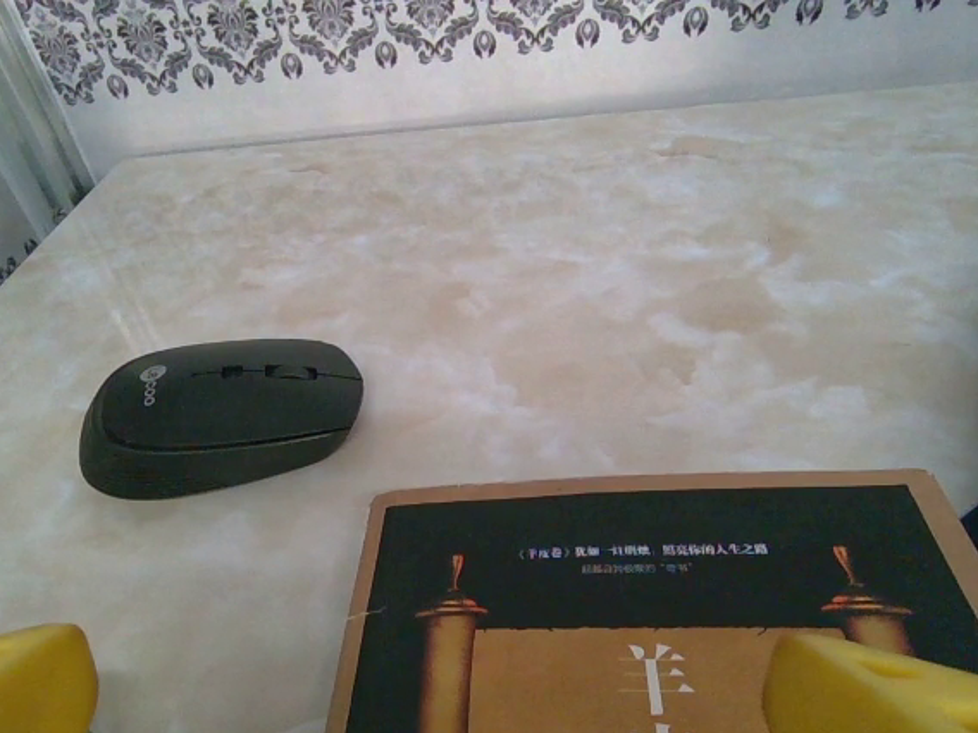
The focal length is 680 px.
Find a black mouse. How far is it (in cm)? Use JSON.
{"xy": [219, 413], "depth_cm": 21.8}
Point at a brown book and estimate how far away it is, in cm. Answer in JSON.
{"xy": [641, 652], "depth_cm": 14.9}
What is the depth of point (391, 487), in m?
0.218
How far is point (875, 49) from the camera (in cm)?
37.7
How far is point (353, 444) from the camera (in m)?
0.234
